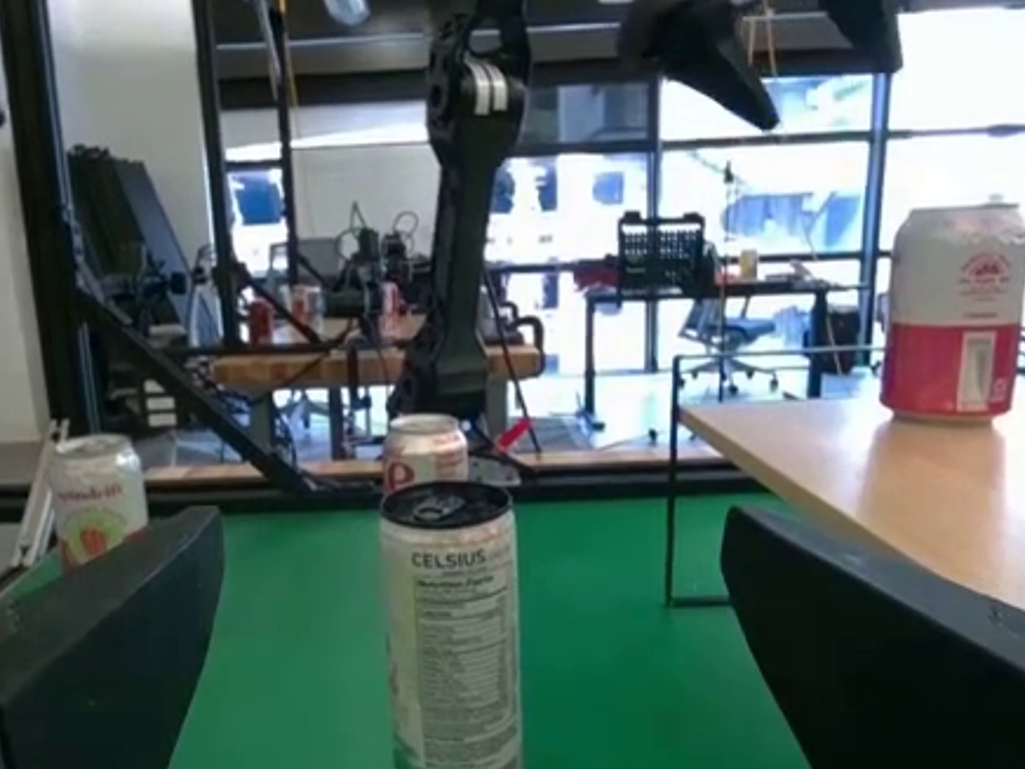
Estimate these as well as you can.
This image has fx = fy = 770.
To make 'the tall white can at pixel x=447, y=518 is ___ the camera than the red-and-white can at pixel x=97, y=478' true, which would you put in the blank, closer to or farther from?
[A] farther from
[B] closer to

[B]

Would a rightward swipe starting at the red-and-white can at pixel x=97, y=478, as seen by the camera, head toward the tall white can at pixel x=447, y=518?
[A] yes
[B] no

[A]

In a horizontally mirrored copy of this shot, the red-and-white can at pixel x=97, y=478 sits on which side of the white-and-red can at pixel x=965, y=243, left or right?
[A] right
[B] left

[A]

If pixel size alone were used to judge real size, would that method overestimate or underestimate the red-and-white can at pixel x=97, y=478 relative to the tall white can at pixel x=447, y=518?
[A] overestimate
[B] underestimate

[B]

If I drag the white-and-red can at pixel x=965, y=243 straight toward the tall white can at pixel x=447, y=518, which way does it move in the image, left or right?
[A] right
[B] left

[B]

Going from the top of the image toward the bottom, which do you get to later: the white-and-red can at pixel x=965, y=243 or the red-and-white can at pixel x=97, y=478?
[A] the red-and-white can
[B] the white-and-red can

[A]

